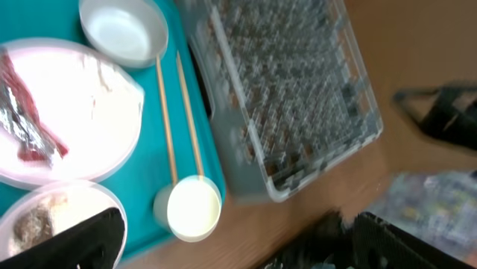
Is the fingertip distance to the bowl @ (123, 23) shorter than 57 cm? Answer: Yes
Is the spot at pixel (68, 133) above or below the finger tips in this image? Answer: Above
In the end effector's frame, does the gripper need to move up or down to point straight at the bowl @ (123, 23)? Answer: Up
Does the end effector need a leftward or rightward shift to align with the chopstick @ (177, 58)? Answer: Left
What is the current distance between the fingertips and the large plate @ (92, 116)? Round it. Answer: 0.32 m
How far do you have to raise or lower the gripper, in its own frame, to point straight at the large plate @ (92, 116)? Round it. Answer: Down: 0.05 m
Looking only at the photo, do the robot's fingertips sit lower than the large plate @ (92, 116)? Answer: Yes
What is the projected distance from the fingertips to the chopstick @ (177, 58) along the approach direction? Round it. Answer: 0.38 m
